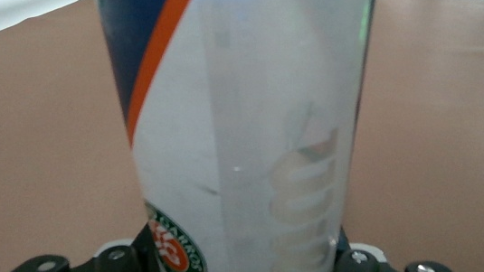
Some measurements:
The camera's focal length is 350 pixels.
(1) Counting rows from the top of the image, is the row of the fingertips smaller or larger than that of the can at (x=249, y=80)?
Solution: larger
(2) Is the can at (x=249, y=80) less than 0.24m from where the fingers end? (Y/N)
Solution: Y
